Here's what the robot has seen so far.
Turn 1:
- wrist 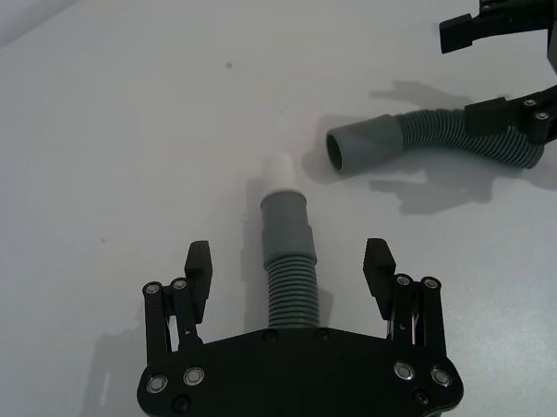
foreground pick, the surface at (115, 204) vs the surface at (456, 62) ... The surface at (115, 204)
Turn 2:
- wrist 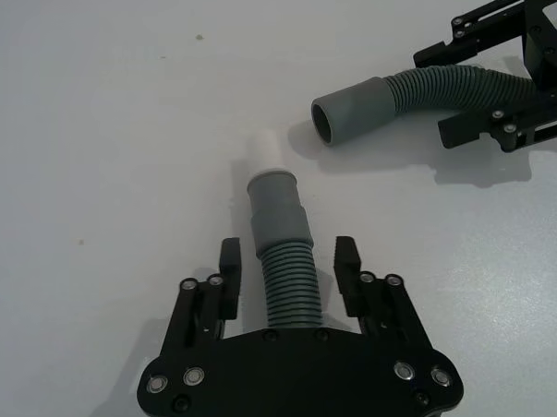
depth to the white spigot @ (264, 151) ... 17.0 cm
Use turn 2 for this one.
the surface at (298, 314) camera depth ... 13.2 cm
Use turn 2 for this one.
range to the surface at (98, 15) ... 21.6 cm
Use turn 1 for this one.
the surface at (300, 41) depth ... 28.7 cm
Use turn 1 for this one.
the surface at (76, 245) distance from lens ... 16.2 cm
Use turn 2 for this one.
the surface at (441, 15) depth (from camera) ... 26.9 cm
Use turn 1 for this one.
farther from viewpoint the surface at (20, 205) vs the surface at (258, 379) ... The surface at (20, 205)
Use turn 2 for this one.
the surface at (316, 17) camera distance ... 24.9 cm
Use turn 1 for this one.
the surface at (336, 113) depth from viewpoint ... 24.6 cm
